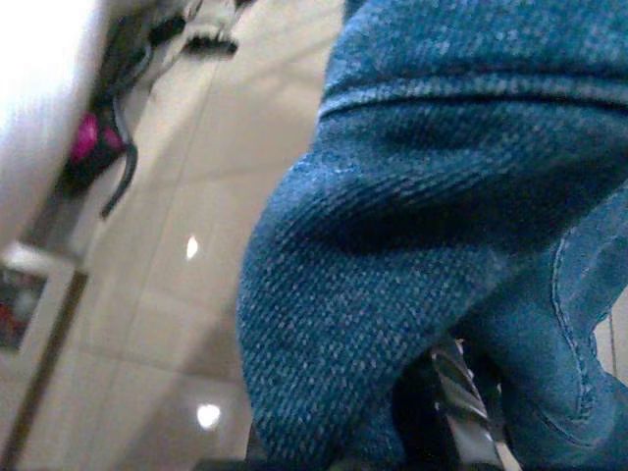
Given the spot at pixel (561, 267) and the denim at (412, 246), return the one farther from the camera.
spot at pixel (561, 267)
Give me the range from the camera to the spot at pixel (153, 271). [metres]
1.156
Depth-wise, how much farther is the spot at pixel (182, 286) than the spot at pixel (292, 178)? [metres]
1.011
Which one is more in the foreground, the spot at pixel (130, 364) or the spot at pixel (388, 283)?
spot at pixel (388, 283)
